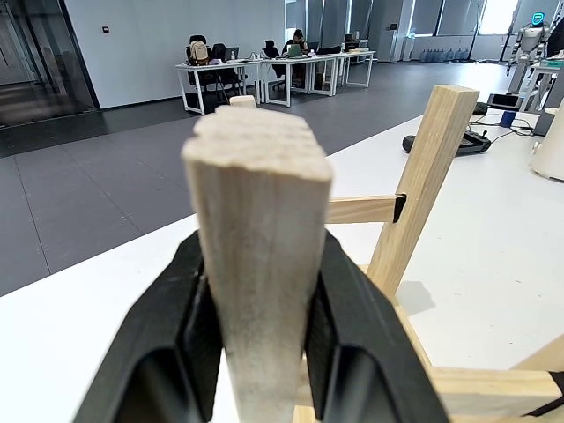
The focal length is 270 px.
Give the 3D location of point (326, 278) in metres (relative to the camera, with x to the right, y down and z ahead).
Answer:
(0.011, 0.013, 0.061)

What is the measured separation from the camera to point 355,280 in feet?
0.201

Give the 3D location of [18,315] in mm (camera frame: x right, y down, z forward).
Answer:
(-311, 116, 316)

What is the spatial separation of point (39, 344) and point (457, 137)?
448mm

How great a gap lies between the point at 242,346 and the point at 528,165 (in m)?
0.888

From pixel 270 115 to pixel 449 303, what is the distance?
35.2 cm

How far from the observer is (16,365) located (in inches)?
10.42

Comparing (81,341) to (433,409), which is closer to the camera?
(433,409)

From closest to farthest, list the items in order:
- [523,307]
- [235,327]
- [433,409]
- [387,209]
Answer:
[433,409] < [235,327] < [387,209] < [523,307]

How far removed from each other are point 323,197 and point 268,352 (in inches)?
1.84

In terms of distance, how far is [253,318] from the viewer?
0.064m

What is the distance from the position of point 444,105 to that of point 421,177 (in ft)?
0.177

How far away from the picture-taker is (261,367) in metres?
0.077

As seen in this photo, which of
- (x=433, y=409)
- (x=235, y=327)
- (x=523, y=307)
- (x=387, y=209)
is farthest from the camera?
(x=523, y=307)

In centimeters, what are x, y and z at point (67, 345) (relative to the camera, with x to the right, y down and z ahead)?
(-22.5, 13.5, 28.6)

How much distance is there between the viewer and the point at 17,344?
0.285 m

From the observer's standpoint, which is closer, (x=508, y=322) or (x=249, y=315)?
(x=249, y=315)

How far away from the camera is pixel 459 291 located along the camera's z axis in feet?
1.107

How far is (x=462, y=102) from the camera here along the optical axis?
18.8cm

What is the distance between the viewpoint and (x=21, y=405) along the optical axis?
0.764ft

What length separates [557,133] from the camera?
0.553 metres

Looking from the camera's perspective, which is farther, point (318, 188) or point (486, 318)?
point (486, 318)

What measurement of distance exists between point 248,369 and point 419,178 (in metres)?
0.203
